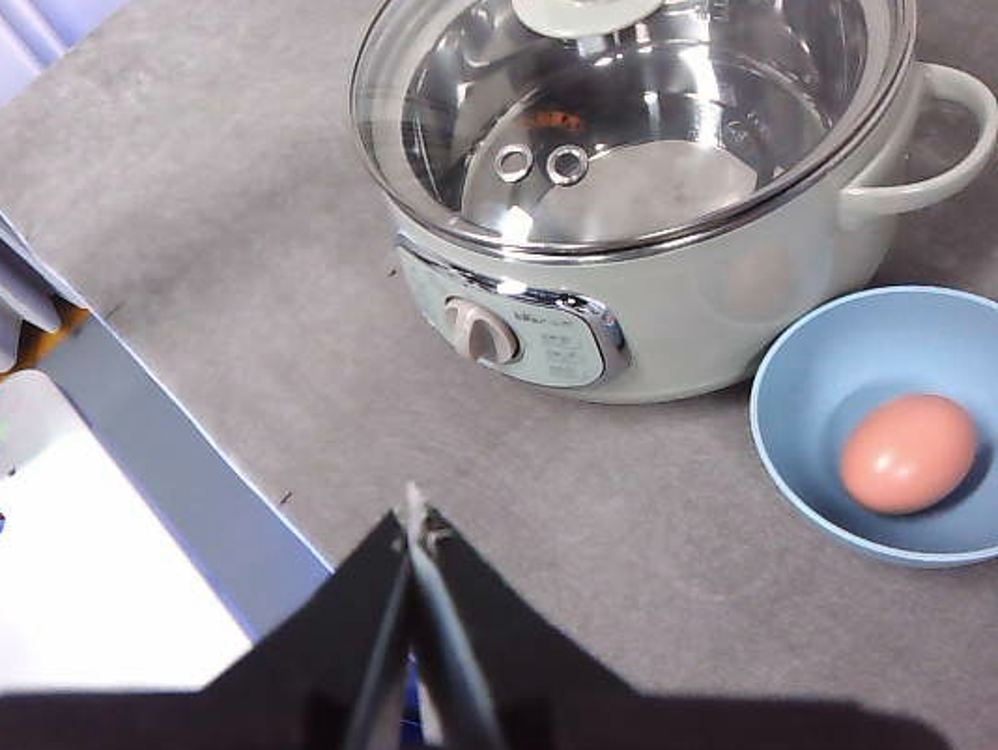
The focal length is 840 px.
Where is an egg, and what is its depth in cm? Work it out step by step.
Position in the image: (912, 451)
Edges: (860, 504), (958, 406)
Apparent size = √((958 − 860)² + (504 − 406)²) = 139 px
Actual size ≈ 5.6 cm
Distance = focal length × actual size ÷ apparent size = 840 × 5.6 ÷ 139 = 33.8 cm
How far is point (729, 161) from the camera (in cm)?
44.9
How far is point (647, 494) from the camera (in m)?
0.405
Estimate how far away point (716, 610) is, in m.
0.369
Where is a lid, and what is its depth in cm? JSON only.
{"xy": [552, 143], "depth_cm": 47.6}
